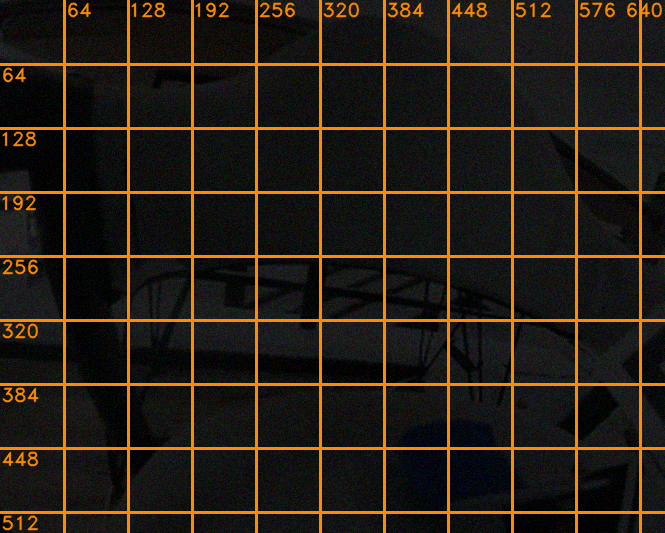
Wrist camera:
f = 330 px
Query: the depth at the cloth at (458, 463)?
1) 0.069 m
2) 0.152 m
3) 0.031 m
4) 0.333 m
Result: 2)
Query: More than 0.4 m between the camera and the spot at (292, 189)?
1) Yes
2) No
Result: 2)
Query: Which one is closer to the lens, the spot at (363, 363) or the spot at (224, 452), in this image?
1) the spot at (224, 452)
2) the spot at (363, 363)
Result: 1)
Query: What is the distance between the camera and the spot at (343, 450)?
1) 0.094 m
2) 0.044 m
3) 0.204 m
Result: 3)
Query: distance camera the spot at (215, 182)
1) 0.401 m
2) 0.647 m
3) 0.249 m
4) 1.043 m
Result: 3)
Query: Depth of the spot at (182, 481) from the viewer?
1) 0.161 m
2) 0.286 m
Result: 1)
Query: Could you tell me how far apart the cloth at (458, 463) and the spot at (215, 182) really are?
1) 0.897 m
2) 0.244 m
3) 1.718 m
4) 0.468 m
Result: 2)
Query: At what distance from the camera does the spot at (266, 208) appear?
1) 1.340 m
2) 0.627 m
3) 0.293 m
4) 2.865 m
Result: 3)
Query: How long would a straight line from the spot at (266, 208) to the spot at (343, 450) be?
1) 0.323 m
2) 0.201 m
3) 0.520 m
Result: 2)
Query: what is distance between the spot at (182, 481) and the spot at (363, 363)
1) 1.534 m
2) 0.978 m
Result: 2)
